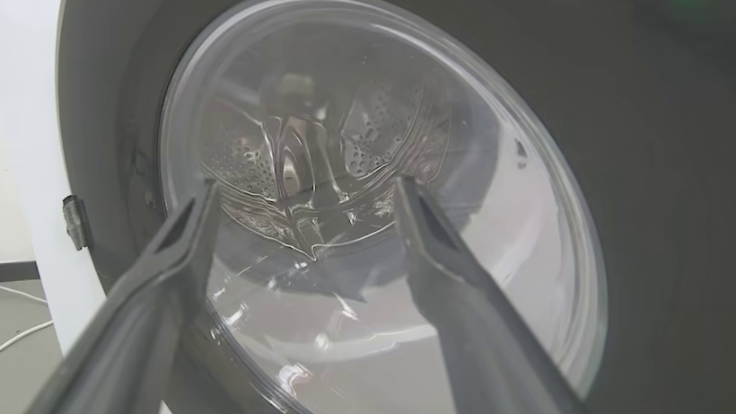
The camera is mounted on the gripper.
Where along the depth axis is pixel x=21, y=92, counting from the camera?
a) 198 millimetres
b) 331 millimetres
b
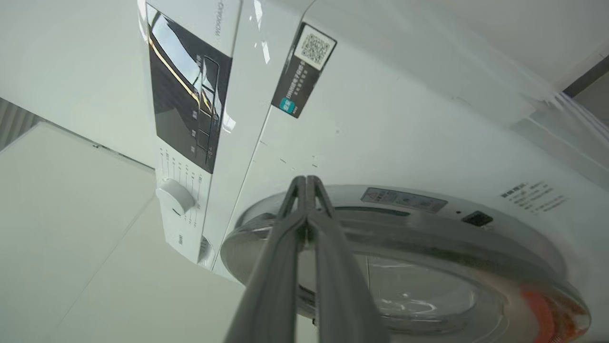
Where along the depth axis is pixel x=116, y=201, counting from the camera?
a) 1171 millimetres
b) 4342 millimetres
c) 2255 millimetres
a
